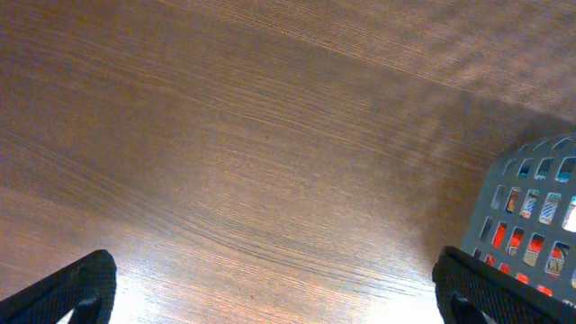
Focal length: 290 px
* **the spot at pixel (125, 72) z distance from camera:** 36.1cm
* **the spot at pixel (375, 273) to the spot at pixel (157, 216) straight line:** 28.2cm
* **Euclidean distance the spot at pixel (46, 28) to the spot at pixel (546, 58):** 61.3cm
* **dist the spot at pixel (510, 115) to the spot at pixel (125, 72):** 47.5cm
